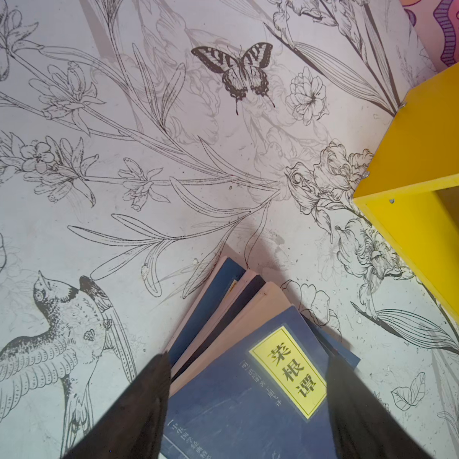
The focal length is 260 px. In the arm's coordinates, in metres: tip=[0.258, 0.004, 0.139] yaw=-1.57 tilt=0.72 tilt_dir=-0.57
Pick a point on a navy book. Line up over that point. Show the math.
Navy book: pixel (250, 408)
Where the gripper would land: (174, 310)
Error right in the picture ~ 0.053 m
Error up in the picture ~ -0.067 m
Picture right, in the arm's axes = (cos(yaw), sin(yaw)) = (cos(-1.57), sin(-1.57)) = (0.001, -1.000)
Picture up, in the arm's axes = (-sin(yaw), cos(yaw)) = (1.000, 0.001)
Move = error right * picture right + error up * picture up = 0.053 * (0.001, -1.000) + (-0.067) * (1.000, 0.001) = (-0.067, -0.053) m
Goal = tip + move = (0.258, 0.004) + (-0.067, -0.053) = (0.191, -0.049) m
Distance to move = sqrt((-0.067)**2 + (-0.053)**2) = 0.085 m
Lined up before moving (within 0.02 m)? 0.085 >= 0.02, so no
